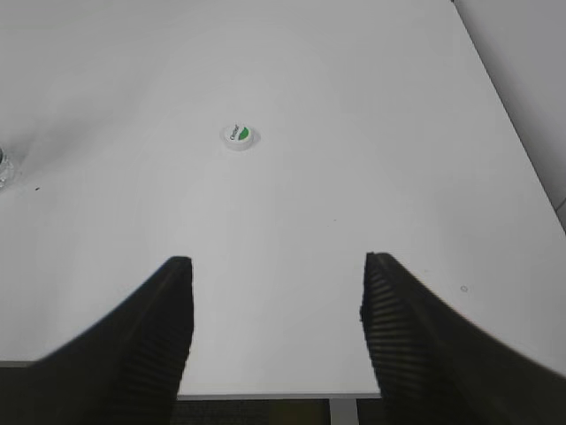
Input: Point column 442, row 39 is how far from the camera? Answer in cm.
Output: 63.8 centimeters.
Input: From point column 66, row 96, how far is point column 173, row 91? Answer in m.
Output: 0.121 meters.
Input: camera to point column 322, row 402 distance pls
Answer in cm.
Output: 38.3 centimeters.
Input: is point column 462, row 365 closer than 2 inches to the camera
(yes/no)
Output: No.
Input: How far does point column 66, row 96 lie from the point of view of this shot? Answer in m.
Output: 0.510 meters.
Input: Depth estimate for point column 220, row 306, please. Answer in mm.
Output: 374 millimeters.
